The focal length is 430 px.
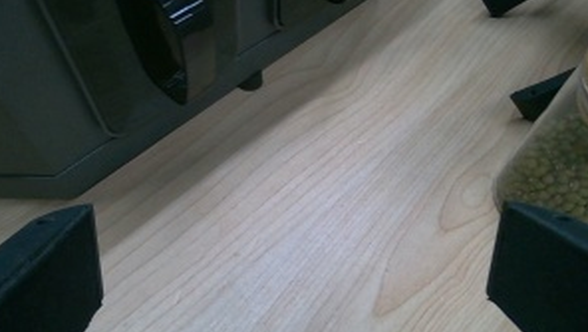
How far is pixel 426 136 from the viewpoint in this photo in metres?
0.25

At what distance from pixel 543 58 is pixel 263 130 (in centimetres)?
19.2

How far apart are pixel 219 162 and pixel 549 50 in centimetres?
23.1

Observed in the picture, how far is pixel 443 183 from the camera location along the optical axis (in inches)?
9.14

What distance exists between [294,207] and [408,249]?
5.7 centimetres

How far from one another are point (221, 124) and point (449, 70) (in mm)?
147

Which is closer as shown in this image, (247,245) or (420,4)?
(247,245)

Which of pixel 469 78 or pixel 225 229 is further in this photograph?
pixel 469 78

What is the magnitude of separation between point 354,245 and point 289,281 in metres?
0.04

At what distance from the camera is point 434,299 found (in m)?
0.20

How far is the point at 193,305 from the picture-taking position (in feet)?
0.60

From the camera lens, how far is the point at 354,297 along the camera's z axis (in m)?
0.19

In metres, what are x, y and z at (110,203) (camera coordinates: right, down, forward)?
(-0.093, 0.019, 0.210)

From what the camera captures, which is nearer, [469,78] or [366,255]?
[366,255]

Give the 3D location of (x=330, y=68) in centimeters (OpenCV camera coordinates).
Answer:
(2.2, -6.0, 27.6)

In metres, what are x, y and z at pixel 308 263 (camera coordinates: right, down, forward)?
(0.007, 0.045, 0.199)

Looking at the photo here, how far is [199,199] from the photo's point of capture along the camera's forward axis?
0.701 feet

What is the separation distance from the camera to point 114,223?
20.3cm

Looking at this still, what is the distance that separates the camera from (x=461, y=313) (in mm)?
193

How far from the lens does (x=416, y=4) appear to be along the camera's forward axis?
32.2 cm

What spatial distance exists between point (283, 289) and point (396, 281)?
5.2 centimetres
